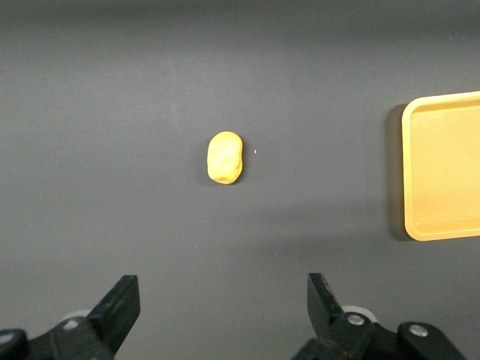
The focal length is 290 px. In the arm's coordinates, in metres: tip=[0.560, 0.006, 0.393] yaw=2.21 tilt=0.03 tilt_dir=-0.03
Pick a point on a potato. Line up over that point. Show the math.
Potato: pixel (225, 157)
Going straight down, the gripper lands at: (241, 192)
Error right in the picture ≈ -0.026 m
Error up in the picture ≈ 0.068 m
Picture right, in the arm's axes = (cos(yaw), sin(yaw)) = (cos(2.21), sin(2.21)) = (-0.597, 0.803)
Picture up, in the arm's axes = (-sin(yaw), cos(yaw)) = (-0.803, -0.597)
Move = error right × picture right + error up × picture up = -0.026 × (-0.597, 0.803) + 0.068 × (-0.803, -0.597) = (-0.039, -0.061) m
Target = tip + move = (0.560, 0.006) + (-0.039, -0.061) = (0.521, -0.055) m
Distance to move = √((-0.039)² + (-0.061)²) = 0.072 m
Lined up to begin with (within 0.02 m)? 0.072 ≥ 0.02, so no
